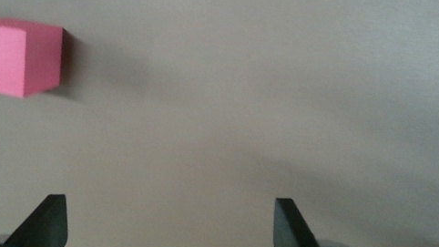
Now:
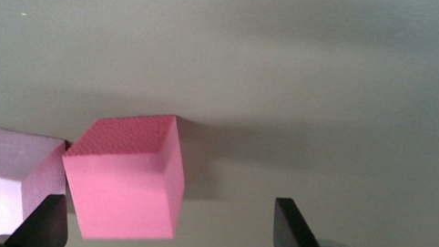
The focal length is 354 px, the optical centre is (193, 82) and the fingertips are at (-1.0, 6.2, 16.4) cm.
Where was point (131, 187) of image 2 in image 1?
[3, 52]
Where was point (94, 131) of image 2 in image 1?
out of view
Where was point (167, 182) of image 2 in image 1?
[29, 56]
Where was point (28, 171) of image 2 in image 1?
out of view
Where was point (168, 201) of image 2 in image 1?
[26, 70]
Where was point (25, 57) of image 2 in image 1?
out of view
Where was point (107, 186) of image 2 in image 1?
out of view
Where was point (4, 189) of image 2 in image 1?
out of view
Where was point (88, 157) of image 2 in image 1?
out of view
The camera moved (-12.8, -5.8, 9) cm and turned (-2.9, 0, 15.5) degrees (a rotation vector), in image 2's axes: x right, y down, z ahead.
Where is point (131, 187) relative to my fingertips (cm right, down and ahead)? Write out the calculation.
In image 1: (3, 52)
Lens distortion: small
With the camera's turn undone = (3, 52) rotated by (2.9, 0, -15.5) degrees = (-1, 86)
Disparity in x = -1 - 131 = -132 px
Pixels from centre = -1 - 193 = -194 px
Depth = (focal length * move right - pixels from centre * move ahead) / disparity = (354 * (-12.8) - (-194) * 9) / (-132) = (-4531.2 - (-1746)) / (-132) = -2785.2 / (-132) = 21.1 cm
Right of the camera = (x - centre x) * depth / focal length = (131 - 193) * 21.1 / 354 = -3.7 cm
Down from the camera = (y - centre y) * depth / focal length = (187 - 82) * 21.1 / 354 = 6.3 cm
From the fingertips = (right, down, depth) - fingertips = (-3.7, 6.3, 21.1) - (-1.0, 6.2, 16.4) = (-2.7, 0.1, 4.7) cm
Would the fingertips close on that exact spot? no
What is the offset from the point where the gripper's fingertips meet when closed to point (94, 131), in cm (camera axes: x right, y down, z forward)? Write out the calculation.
In image 1: out of view, so can't triangulate
Depth by eye ~ 24.2 cm
Right of the camera = (x - centre x) * depth / focal length = (94 - 193) * 24.2 / 354 = -6.8 cm
Down from the camera = (y - centre y) * depth / focal length = (131 - 82) * 24.2 / 354 = 3.3 cm
From the fingertips = (right, down, depth) - fingertips = (-6.8, 3.3, 24.2) - (-1.0, 6.2, 16.4) = (-5.8, -2.9, 7.8) cm
Would the fingertips close on that exact spot? no
